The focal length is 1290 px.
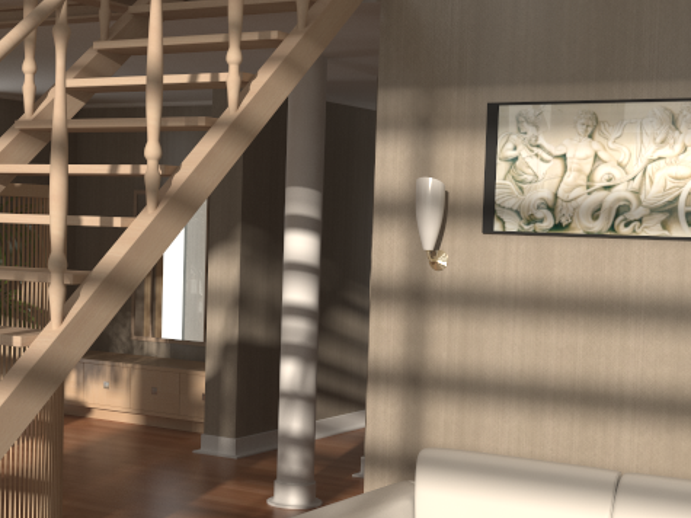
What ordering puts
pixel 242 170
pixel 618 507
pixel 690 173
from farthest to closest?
pixel 242 170 > pixel 690 173 > pixel 618 507

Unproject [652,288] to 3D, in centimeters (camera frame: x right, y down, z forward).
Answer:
(108, 11, 460)

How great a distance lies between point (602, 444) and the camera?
4689 millimetres

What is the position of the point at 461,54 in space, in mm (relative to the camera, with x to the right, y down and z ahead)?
(440, -775, 4960)

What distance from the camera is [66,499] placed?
683 cm

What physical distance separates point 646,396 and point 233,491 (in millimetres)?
3217

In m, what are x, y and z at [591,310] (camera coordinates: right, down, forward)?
(0.89, 0.19, 4.71)

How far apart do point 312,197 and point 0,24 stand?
5.97 ft

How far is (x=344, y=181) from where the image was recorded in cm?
933

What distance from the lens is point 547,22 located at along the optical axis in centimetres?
479

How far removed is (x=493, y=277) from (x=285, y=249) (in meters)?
2.17

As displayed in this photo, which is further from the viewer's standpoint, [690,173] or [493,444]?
[493,444]

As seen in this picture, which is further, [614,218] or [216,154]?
[614,218]

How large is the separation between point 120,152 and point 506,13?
5722mm

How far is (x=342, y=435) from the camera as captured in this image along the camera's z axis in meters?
9.25

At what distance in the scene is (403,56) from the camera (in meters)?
5.09

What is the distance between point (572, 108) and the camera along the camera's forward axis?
473cm

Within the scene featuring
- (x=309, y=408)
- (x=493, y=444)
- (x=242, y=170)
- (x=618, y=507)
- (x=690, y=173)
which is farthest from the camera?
(x=242, y=170)

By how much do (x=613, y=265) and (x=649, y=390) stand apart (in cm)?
46

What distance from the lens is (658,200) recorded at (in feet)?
15.0

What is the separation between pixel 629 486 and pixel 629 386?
536 millimetres

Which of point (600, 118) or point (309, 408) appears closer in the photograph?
point (600, 118)

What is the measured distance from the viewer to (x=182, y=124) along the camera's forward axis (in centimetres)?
432
